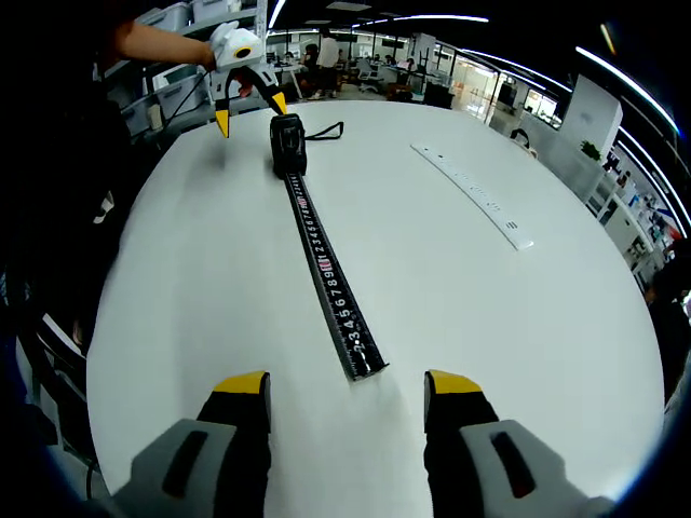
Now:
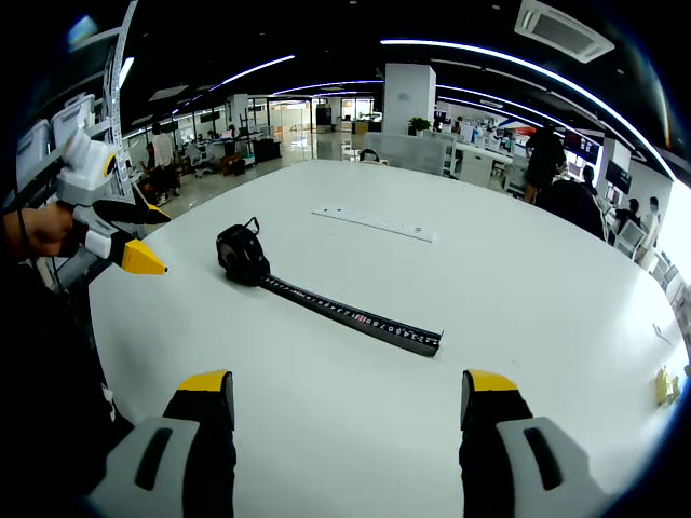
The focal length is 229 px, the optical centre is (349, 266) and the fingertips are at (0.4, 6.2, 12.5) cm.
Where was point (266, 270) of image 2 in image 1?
[299, 168]
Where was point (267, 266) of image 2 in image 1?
[303, 164]
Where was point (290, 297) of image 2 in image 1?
[293, 203]
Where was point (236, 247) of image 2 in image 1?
[276, 131]
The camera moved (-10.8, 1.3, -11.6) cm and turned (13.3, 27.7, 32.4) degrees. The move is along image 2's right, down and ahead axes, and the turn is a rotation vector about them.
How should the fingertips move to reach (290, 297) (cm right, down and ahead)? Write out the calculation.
In image 1: (293, 203)
Lens distortion: small
Corrected for the turn = (293, 203) rotated by (-13.3, -27.7, -32.4) degrees = (136, 333)
Disparity in x = 136 - 290 = -154 px
Pixels from centre = 136 - 349 = -213 px
Depth = (focal length * move right - pixels from centre * move ahead) / disparity = (229 * (-10.8) - (-213) * (-11.6)) / (-154) = (-2473.2 - 2470.8) / (-154) = -4944 / (-154) = 32.1 cm
Right of the camera: about -8.5 cm
Down from the camera: about 4.4 cm
Offset = (right, down, depth) - fingertips = (-8.5, 4.4, 32.1) - (0.4, 6.2, 12.5) = (-8.9, -1.8, 19.6) cm
Between the fingers? no
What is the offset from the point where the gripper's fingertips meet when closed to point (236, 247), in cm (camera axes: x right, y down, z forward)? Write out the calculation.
In image 1: (276, 131)
Lens distortion: too large to triangulate
Depth: about 30.6 cm
Right of the camera: about -16.5 cm
Down from the camera: about -2.8 cm
Offset = (right, down, depth) - fingertips = (-16.5, -2.8, 30.6) - (0.4, 6.2, 12.5) = (-16.9, -9.0, 18.1) cm
Between the fingers? no
